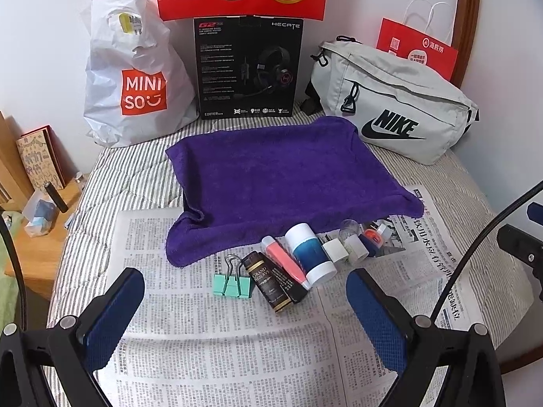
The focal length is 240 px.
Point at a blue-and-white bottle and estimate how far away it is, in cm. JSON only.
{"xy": [311, 252], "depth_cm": 27.0}
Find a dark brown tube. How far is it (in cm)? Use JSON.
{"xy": [269, 280], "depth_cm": 26.4}
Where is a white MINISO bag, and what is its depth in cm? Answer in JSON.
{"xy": [132, 77], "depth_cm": 34.9}
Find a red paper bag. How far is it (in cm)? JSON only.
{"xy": [417, 46], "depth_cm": 37.8}
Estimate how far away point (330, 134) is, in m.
0.451
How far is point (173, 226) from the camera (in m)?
0.289
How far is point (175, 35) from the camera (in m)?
0.398
